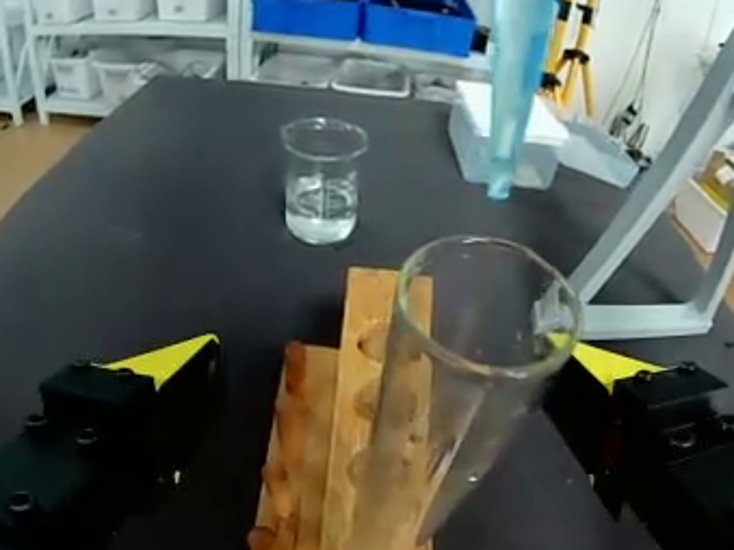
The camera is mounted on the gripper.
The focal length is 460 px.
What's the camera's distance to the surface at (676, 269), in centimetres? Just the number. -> 37.9
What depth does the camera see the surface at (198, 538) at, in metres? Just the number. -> 0.194
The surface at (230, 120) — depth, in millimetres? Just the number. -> 508
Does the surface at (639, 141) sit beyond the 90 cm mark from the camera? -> yes
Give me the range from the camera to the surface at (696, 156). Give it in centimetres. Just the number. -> 20.6
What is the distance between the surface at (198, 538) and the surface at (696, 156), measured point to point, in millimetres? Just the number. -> 338
